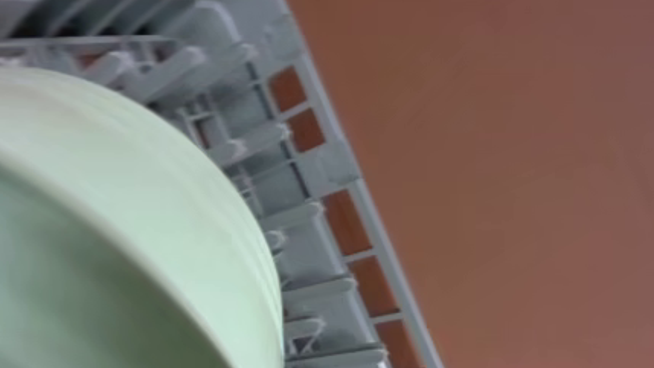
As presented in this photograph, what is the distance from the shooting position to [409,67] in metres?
0.502

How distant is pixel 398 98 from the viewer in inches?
20.10

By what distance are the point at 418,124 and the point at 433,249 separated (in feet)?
0.429

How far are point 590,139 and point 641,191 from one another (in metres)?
0.062

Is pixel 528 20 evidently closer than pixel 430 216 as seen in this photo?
Yes

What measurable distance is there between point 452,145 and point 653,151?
0.164m

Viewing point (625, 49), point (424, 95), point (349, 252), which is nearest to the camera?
point (349, 252)

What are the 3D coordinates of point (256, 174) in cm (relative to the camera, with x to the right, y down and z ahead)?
(-5.5, -0.7, 38.2)

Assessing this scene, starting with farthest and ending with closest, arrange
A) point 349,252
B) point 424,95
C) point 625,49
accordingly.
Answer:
1. point 424,95
2. point 625,49
3. point 349,252

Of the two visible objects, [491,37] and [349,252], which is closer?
[349,252]

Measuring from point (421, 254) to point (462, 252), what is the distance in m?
0.041

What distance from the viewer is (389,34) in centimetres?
50.2

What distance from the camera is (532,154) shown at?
1.578ft

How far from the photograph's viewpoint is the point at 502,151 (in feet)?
1.602

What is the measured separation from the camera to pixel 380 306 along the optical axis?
381 mm

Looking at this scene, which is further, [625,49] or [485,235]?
[485,235]

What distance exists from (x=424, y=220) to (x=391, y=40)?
18.4 cm

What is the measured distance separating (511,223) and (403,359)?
193mm

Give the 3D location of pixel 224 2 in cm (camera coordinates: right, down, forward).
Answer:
(-7.3, -12.8, 34.9)

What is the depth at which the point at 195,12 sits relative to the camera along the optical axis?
13.59 inches

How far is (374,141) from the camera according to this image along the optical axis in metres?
0.527

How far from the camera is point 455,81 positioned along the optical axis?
1.606 ft

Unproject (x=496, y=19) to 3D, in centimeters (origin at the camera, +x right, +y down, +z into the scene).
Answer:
(14.9, -14.6, 46.6)
